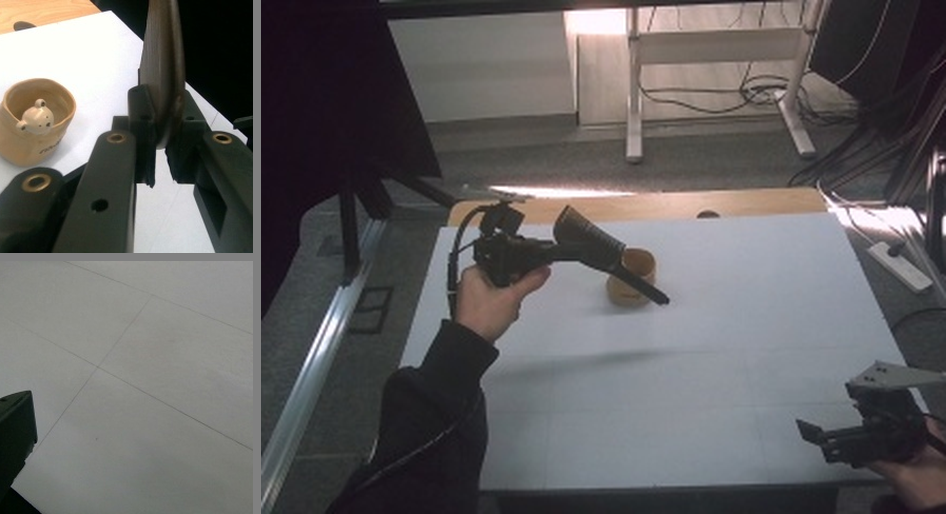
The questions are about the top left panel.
Teleop here, how wide is the cup at pixel (32, 123) so I can set the jaws in mm? Tell me briefly.
roughly 71 millimetres
I want to know how far the cup at pixel (32, 123) is from the camera. [mm] Tell me briefly.
It's 209 millimetres away.
What's the depth to the utensil at pixel (160, 63) in mm? Tell me briefly.
Close to 80 millimetres.
Report the longest visible dimension of the cup at pixel (32, 123). [mm] Tell me briefly.
Approximately 105 millimetres.
What is the true 3D distance from the utensil at pixel (160, 63) to the cup at pixel (32, 123) in mm? Tell me briefly.
Approximately 168 millimetres.
